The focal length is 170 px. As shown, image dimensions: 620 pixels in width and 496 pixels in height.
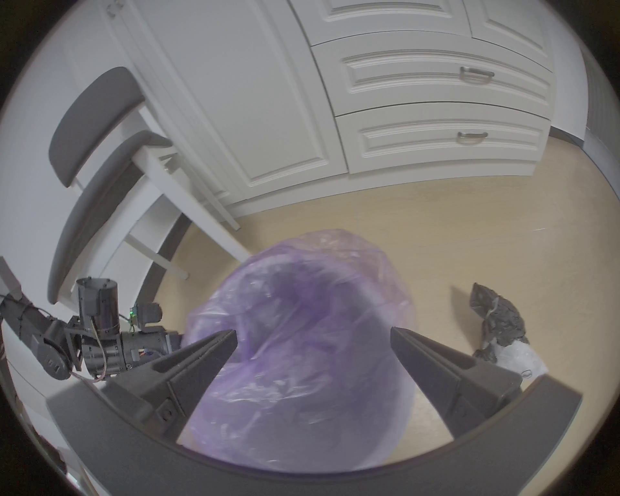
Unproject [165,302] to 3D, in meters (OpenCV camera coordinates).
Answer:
(-0.676, 0.254, 0.611)

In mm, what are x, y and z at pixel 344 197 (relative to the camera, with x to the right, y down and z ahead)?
(123, -180, 572)

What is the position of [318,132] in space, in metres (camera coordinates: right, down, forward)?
(0.026, -0.315, 0.399)

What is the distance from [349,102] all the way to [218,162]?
1.461 feet

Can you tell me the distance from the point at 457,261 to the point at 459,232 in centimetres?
9.1

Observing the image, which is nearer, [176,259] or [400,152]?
[400,152]

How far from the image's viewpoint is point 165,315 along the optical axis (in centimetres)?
56.3

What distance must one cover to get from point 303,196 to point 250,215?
26.6 cm

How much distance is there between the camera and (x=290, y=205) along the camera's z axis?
65.0cm

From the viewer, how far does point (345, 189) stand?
56.8 cm

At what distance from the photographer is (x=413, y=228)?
407 millimetres

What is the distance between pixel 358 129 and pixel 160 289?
3.640 feet

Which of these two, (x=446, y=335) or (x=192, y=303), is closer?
(x=446, y=335)

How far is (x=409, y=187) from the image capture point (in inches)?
19.41

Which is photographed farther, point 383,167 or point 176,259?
point 176,259

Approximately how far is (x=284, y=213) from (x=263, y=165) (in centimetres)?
19.9

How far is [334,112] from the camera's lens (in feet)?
1.143

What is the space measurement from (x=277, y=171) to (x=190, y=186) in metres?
0.395

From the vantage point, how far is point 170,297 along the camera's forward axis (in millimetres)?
613

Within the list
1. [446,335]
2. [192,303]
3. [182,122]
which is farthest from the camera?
[192,303]

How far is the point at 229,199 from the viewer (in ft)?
2.077

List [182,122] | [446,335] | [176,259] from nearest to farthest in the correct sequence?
[446,335] → [182,122] → [176,259]

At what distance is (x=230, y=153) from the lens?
465 mm
